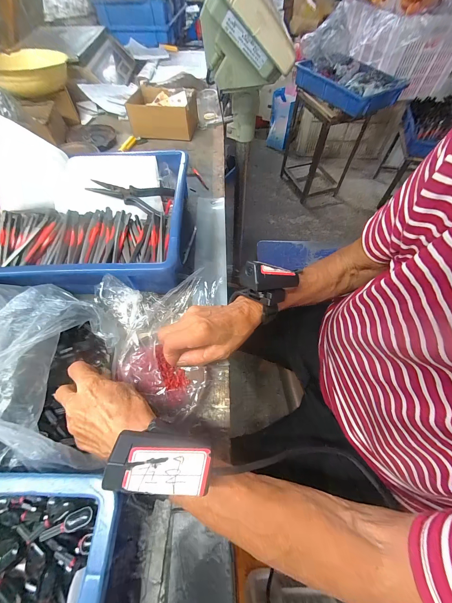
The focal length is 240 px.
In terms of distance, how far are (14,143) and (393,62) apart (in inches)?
61.60

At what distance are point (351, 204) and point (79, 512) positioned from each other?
5.470ft

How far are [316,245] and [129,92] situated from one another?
35.00 inches

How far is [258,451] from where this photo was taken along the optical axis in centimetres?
34.5

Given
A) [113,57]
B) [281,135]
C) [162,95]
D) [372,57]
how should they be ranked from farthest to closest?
[281,135]
[372,57]
[113,57]
[162,95]

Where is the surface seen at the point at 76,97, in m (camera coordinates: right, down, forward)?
(-0.399, -0.544, 0.641)

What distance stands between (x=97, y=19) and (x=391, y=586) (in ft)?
5.068

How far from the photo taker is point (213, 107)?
0.718 metres

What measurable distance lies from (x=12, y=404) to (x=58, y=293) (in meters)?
0.130

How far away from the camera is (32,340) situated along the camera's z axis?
23.7 cm

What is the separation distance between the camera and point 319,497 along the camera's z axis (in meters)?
0.204

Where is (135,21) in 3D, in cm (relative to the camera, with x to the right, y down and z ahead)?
(-33.4, -103.4, 88.7)

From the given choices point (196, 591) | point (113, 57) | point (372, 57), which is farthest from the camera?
point (372, 57)

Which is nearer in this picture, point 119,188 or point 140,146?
point 119,188

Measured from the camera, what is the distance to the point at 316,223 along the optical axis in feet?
4.477

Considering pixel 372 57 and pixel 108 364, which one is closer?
pixel 108 364

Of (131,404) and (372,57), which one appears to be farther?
(372,57)

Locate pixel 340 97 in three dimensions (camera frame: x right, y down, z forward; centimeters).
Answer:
(47.9, -85.1, 100.5)

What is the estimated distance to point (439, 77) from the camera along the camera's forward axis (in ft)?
3.974

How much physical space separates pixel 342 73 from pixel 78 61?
106.9cm

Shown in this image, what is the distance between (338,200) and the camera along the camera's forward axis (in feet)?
4.697

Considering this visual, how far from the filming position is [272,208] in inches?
56.20

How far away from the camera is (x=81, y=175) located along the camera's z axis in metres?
0.416
